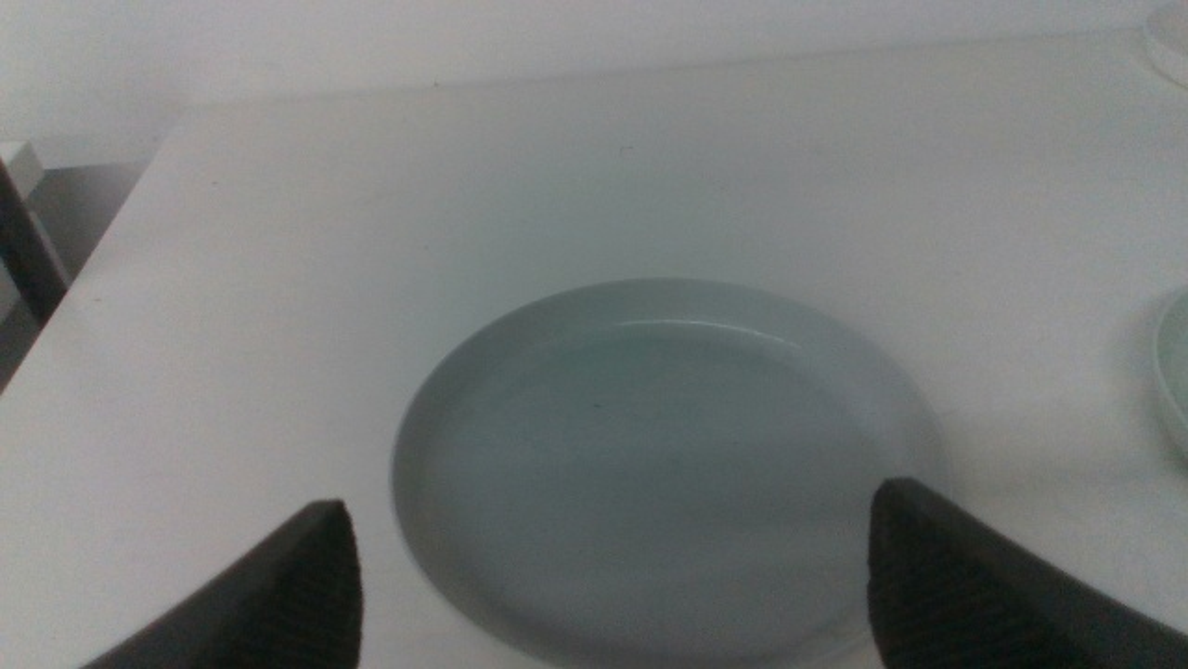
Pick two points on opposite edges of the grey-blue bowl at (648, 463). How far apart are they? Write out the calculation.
Actual span ≈ 19.4 cm
Edges: (392, 473), (945, 473)
Apparent span = 945 − 392 = 553 px
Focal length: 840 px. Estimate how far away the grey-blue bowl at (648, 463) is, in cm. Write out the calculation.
Depth = focal length × actual span / apparent span = 840 × 19.4 / 553 = 29.5 cm
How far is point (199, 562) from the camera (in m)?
0.282
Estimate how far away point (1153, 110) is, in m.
0.528
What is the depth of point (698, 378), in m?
0.342
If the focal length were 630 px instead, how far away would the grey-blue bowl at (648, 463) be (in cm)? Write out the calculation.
Depth = focal length × actual span / apparent span = 630 × 19.4 / 553 = 22.1 cm
